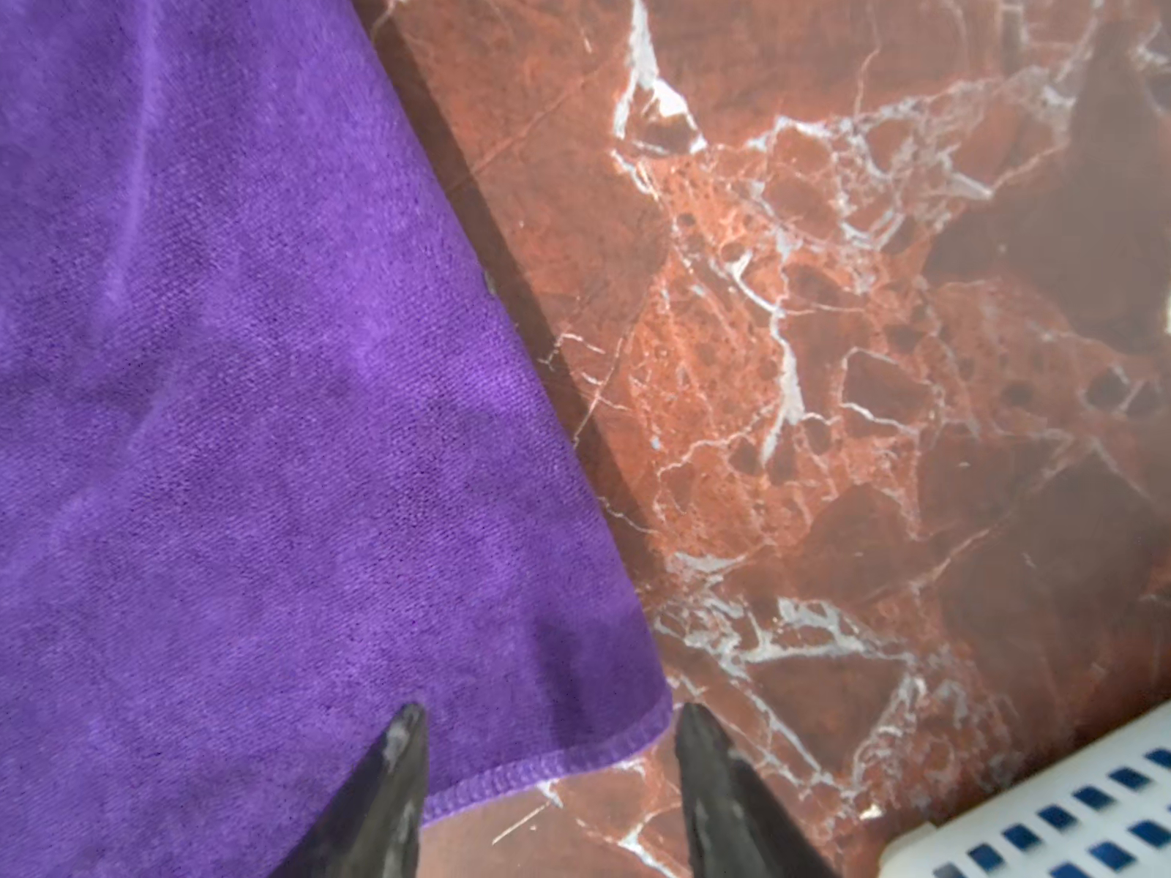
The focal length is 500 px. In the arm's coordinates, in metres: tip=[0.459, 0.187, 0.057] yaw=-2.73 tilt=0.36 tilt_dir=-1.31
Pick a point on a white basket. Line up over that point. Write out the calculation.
White basket: at (1115, 798)
Spot straight below the gripper: (532, 633)
Gap right in the picture ≈ 0.153 m
Gap up in the picture ≈ -0.042 m
Picture right, in the arm's axes = (cos(yaw), sin(yaw)) = (cos(-2.73), sin(-2.73)) = (-0.916, -0.400)
Picture up, in the arm's axes = (-sin(yaw), cos(yaw)) = (0.400, -0.916)
Move = gap right × picture right + gap up × picture up = 0.153 × (-0.916, -0.400) + (-0.042) × (0.400, -0.916) = (-0.157, -0.023) m
New position = tip + move = (0.459, 0.187) + (-0.157, -0.023) = (0.302, 0.164) m
Length of the move = √((-0.157)² + (-0.023)²) = 0.159 m
Lined up before the move (within 0.02 m)? 0.159 ≥ 0.02, so no
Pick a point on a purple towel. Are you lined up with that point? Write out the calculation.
Purple towel: at (166, 381)
Spot straight below the gripper: (532, 633)
Gap right in the picture ≈ -0.088 m
Gap up in the picture ≈ 0.061 m
Picture right, in the arm's axes = (cos(yaw), sin(yaw)) = (cos(-2.73), sin(-2.73)) = (-0.916, -0.400)
Picture up, in the arm's axes = (-sin(yaw), cos(yaw)) = (0.400, -0.916)
Move = gap right × picture right + gap up × picture up = -0.088 × (-0.916, -0.400) + 0.061 × (0.400, -0.916) = (0.105, -0.021) m
New position = tip + move = (0.459, 0.187) + (0.105, -0.021) = (0.564, 0.166) m
Length of the move = √(0.105² + (-0.021)²) = 0.107 m
Lined up (within 0.02 m)? 0.107 ≥ 0.02, so no
